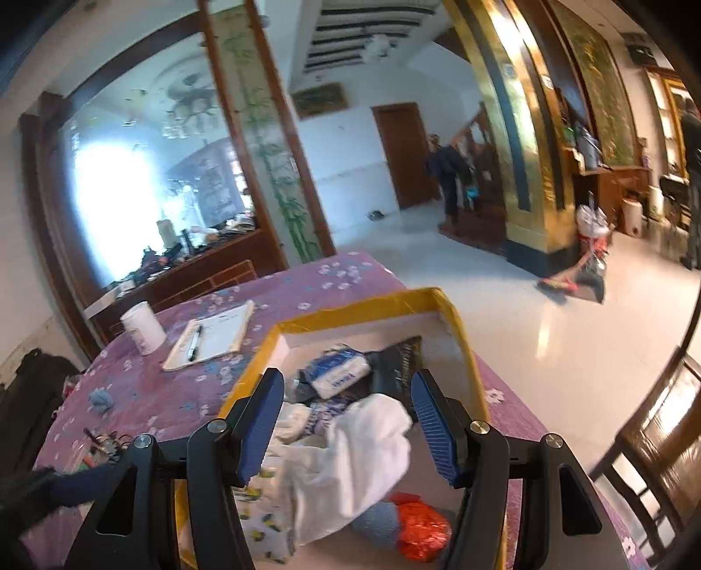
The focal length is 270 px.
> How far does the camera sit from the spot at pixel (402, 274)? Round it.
234 cm.
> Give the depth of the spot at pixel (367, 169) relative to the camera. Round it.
429 cm.
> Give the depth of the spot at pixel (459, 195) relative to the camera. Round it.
293 cm.
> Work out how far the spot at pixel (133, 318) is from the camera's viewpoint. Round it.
48 cm.
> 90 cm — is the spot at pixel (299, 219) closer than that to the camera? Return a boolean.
False
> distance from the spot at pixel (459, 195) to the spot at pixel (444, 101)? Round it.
275 cm.
